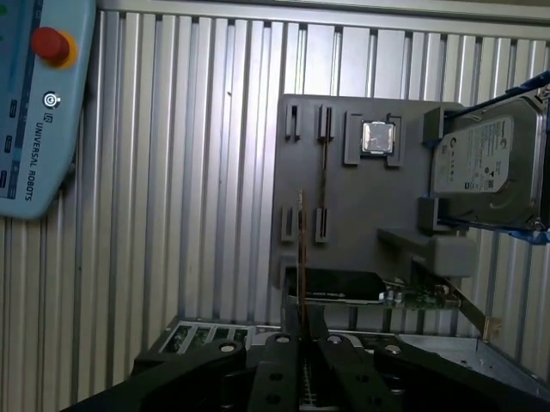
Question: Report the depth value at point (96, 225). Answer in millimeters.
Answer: 382 mm

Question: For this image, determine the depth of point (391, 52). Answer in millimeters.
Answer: 372 mm

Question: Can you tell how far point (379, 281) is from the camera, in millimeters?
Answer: 328 mm

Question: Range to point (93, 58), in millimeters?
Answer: 369 mm

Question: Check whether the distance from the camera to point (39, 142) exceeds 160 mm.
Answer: yes

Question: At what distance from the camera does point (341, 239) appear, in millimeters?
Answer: 375 mm

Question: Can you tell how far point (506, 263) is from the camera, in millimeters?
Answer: 386 mm

